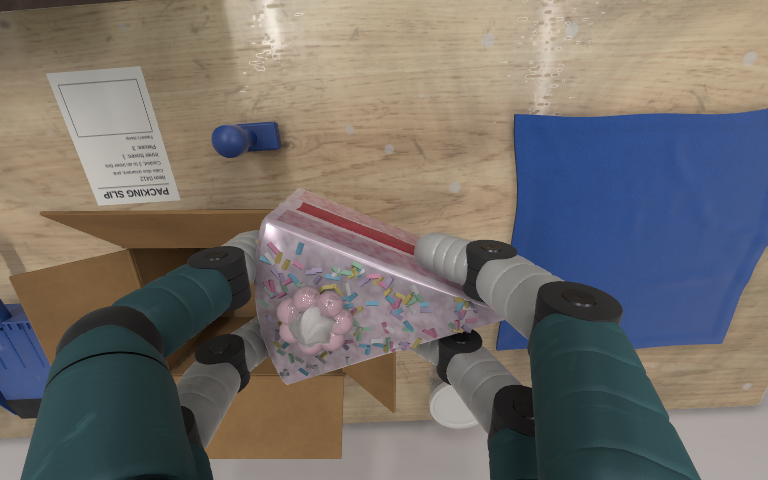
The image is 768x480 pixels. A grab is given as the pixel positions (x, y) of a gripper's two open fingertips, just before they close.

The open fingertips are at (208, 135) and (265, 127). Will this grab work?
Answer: Yes

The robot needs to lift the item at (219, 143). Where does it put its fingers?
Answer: [[230, 112], [247, 165]]

